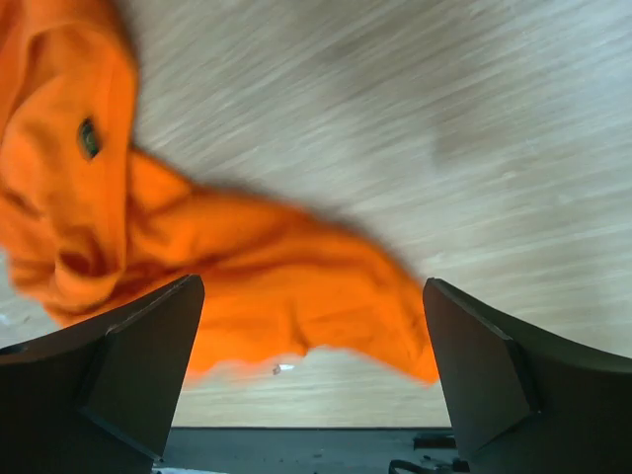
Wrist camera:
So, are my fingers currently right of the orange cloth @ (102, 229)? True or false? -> True
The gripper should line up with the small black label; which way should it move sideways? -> Left
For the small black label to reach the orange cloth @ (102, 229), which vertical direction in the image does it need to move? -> Down
